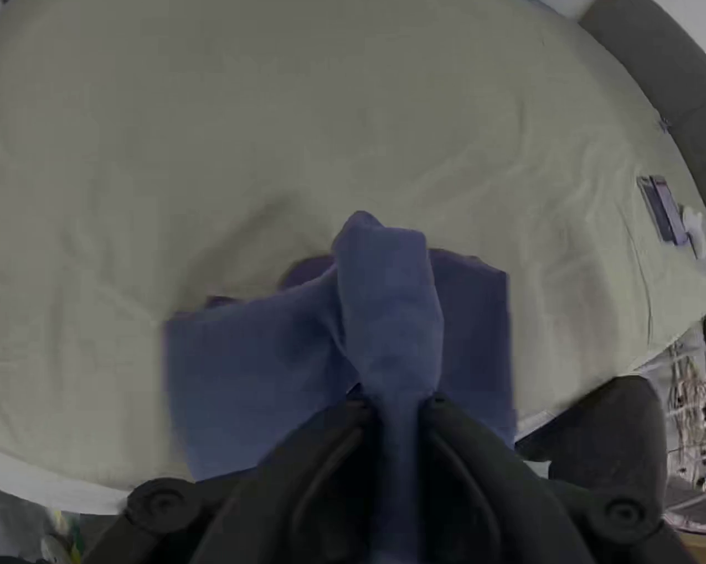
<question>Report the depth value at the spot at pixel x=618, y=390. No need to be exact. Answer in a sentence.</question>
<answer>Seen from the camera, the spot at pixel x=618, y=390 lies at a depth of 28 cm.</answer>
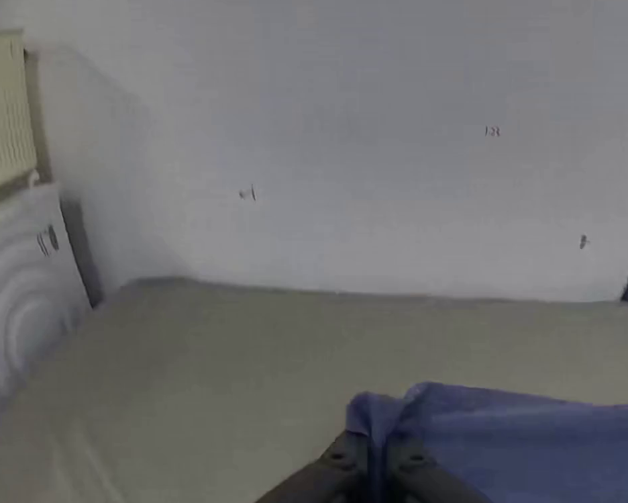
<question>Report the depth value at the spot at pixel x=205, y=360. No need to be exact. Answer in a sentence.</question>
<answer>Seen from the camera, the spot at pixel x=205, y=360 lies at a depth of 82 cm.</answer>
